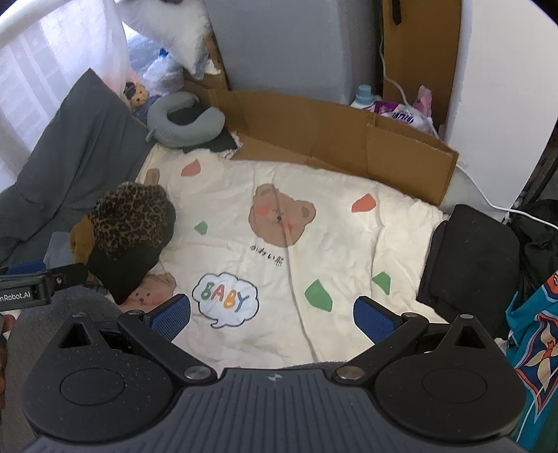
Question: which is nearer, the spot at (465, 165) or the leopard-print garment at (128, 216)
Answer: The spot at (465, 165).

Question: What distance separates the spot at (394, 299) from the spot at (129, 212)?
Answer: 68.1 centimeters.

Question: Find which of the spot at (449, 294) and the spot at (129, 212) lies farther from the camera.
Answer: The spot at (129, 212).

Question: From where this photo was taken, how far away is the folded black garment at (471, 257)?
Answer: 49.1 centimeters.

